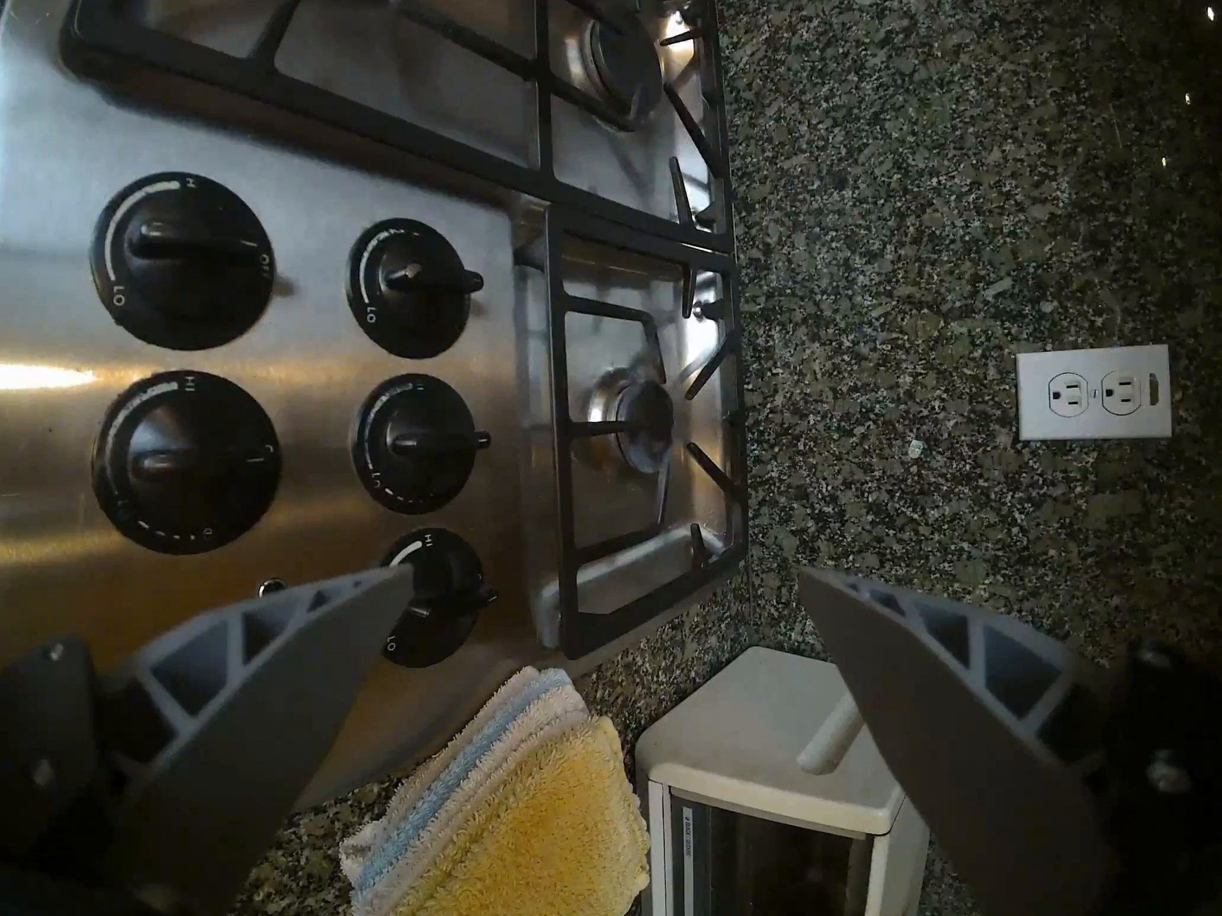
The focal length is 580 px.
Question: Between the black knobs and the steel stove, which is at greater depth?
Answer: black knobs

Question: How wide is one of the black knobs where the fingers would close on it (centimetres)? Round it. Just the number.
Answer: 7

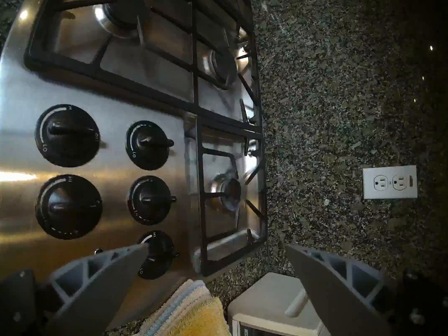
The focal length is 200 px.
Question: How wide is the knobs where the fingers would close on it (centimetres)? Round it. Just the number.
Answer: 7

